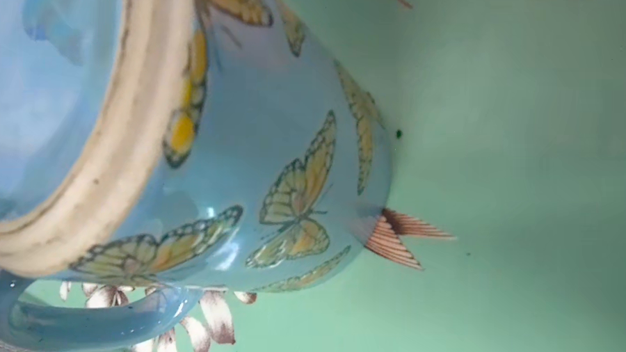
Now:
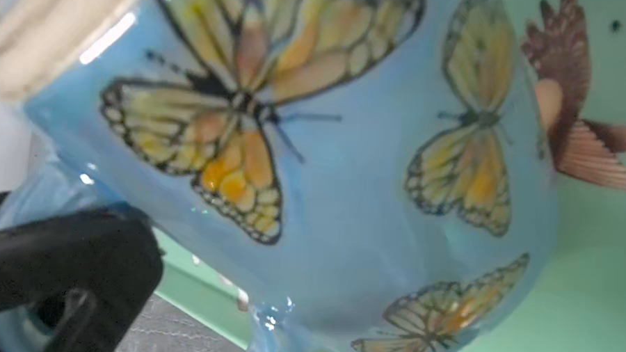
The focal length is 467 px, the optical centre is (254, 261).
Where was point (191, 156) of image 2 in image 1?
moved
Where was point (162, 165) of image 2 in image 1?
moved
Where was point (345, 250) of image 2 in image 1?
moved
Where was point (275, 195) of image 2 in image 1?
moved
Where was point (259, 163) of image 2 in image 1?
moved
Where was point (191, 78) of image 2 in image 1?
moved
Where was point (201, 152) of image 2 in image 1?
moved
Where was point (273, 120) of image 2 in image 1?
moved
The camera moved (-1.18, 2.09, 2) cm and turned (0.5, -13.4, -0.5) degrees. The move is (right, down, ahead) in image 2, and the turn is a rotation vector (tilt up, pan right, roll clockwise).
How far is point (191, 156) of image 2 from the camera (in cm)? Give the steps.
Match in image 1: it moved, so can't triangulate
Depth ≈ 7.2 cm
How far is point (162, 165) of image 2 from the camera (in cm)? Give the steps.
Match in image 1: it moved, so can't triangulate
Depth ≈ 7.3 cm
